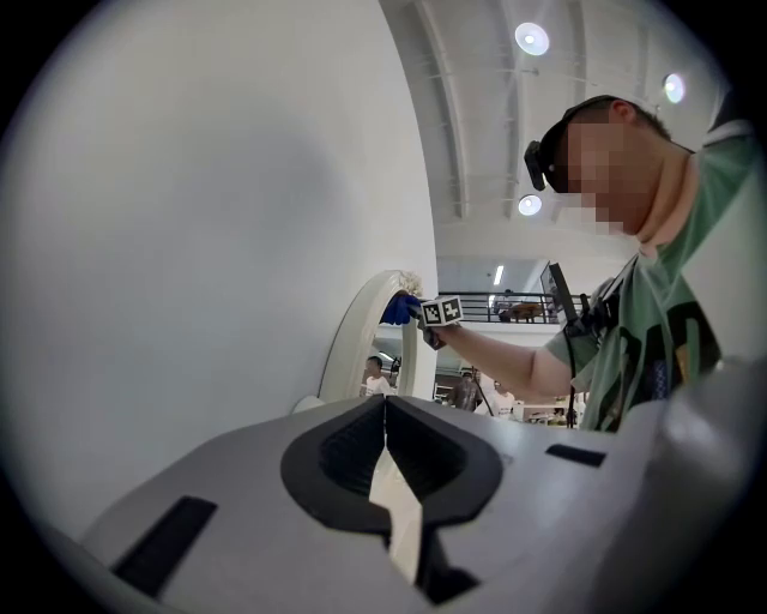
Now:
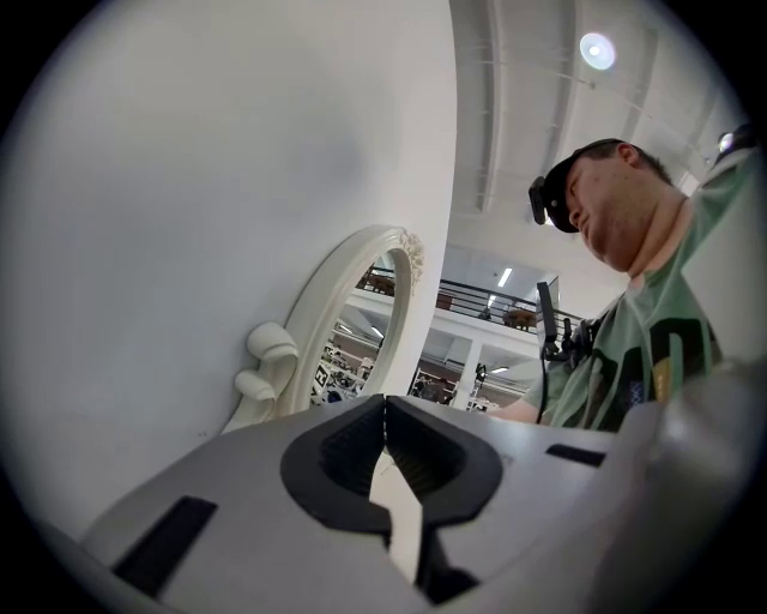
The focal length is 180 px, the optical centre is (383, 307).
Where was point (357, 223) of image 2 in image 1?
[360, 280]
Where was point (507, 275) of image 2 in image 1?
[500, 272]
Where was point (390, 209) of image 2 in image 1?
[384, 254]
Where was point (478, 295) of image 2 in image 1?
[477, 299]
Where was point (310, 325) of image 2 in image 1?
[343, 390]
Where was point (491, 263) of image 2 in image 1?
[482, 264]
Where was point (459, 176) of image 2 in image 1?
[433, 191]
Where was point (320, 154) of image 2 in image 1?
[317, 230]
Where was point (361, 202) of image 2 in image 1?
[359, 259]
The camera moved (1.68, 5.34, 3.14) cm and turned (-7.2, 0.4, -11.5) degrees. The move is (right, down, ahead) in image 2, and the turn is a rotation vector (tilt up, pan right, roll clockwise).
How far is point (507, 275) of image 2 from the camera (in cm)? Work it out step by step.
Match in image 1: (500, 272)
Lens distortion: too large to triangulate
Estimated depth ≈ 544.3 cm
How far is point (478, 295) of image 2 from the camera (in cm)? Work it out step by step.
Match in image 1: (477, 299)
Lens distortion: small
With the camera's turn undone = (477, 299) rotated by (7.2, -0.4, 11.5) degrees = (478, 295)
Parallax in x = 478 - 478 = 0 px, too small to triangulate
Estimated depth ≈ 541.0 cm
